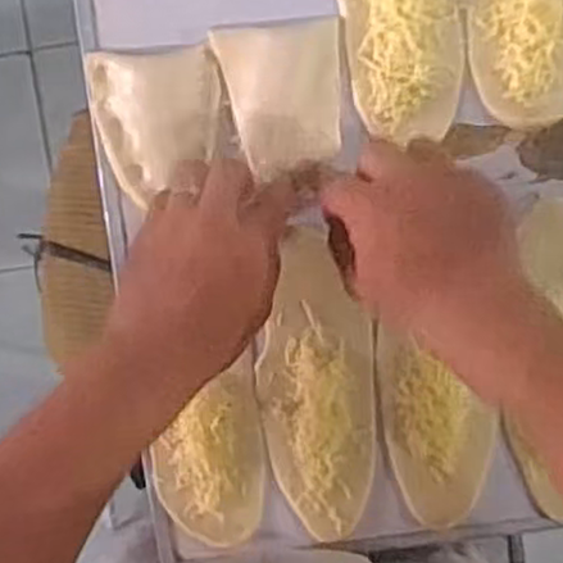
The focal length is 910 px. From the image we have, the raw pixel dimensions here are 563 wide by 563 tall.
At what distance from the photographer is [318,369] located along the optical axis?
0.573m

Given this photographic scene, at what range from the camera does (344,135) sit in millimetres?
567

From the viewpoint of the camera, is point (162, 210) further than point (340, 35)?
No

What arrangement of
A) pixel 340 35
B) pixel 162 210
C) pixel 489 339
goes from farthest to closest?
pixel 340 35, pixel 162 210, pixel 489 339

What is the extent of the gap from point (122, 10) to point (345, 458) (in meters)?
0.308

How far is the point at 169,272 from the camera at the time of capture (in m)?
0.486

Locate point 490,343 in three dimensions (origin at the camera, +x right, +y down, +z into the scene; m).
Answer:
(0.105, 0.031, 0.463)

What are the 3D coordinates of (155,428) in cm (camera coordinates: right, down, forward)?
(-6.6, 7.8, 47.5)

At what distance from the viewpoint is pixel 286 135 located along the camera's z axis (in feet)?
1.836

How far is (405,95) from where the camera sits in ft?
1.853

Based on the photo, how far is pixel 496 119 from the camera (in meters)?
0.574

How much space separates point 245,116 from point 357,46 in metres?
0.079

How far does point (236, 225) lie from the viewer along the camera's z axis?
494mm

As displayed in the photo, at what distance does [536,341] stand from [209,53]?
0.855 feet

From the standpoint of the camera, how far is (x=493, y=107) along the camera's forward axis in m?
0.573

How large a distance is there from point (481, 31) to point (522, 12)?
0.025 meters

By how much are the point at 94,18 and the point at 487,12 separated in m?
0.236

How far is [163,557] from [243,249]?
224 millimetres

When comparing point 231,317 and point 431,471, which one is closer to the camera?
point 231,317

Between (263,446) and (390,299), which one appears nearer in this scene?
(390,299)

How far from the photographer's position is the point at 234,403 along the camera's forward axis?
572 mm

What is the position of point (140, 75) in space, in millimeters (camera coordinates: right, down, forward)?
(-85, -123, 556)

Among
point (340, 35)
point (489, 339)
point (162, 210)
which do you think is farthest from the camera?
point (340, 35)
